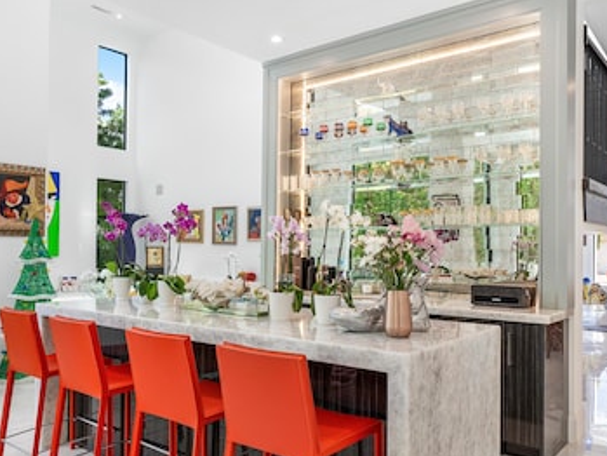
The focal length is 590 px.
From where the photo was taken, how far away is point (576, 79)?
14.1 feet

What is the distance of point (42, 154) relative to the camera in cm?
645

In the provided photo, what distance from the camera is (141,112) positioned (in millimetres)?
9995

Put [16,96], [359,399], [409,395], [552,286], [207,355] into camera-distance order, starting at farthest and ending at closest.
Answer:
1. [16,96]
2. [552,286]
3. [207,355]
4. [359,399]
5. [409,395]

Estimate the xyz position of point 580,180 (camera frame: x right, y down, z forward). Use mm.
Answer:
(1948, -332, 4372)

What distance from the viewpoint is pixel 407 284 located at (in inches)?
97.5

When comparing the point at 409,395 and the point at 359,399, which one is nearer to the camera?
the point at 409,395

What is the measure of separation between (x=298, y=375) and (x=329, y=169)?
12.4ft

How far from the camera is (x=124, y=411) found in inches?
136

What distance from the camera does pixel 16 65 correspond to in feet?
20.3

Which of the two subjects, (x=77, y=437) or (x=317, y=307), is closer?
(x=317, y=307)

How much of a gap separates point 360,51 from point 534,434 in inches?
128

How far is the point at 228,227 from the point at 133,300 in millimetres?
5068

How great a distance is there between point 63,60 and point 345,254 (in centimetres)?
565

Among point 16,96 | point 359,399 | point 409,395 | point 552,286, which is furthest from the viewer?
point 16,96

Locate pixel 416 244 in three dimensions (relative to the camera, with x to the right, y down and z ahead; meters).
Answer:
(0.47, 0.07, 2.51)

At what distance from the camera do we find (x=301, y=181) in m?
5.78

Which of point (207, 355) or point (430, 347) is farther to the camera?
point (207, 355)

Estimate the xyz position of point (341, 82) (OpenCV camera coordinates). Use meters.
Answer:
(0.34, -1.34, 5.57)

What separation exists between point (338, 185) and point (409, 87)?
41.8 inches

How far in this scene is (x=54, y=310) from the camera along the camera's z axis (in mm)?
3612

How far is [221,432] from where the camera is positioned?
121 inches

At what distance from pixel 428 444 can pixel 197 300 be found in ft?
5.35
